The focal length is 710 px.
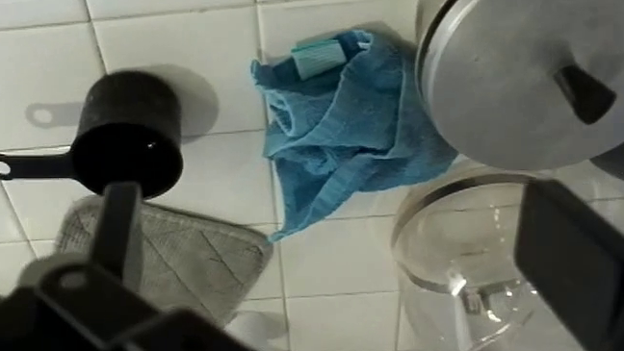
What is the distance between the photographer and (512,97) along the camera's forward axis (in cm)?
43.3

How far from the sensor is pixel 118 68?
0.479 m

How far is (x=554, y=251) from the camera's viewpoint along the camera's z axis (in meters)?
0.155

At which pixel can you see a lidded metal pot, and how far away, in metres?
(563,48), 0.414 metres

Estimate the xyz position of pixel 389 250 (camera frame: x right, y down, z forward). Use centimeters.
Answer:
(6.6, 6.6, 65.5)

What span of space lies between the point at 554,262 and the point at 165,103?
35.8 centimetres

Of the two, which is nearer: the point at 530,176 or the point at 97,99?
the point at 97,99

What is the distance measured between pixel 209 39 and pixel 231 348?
15.73 inches

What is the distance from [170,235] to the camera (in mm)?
600

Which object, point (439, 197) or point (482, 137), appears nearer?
point (482, 137)

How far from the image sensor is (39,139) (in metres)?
0.520

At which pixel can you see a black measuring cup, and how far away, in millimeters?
(128, 130), 475 millimeters

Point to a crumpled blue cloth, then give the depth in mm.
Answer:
(351, 125), 458 mm

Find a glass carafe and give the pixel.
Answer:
[462,250]

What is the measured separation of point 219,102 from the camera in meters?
0.511

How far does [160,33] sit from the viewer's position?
0.462 metres

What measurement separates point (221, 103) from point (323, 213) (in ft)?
0.360

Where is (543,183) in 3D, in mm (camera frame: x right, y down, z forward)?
(49, 1, 162)

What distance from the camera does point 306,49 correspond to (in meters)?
0.472

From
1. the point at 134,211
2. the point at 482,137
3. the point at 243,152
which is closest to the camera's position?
the point at 134,211

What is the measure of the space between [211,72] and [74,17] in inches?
4.02
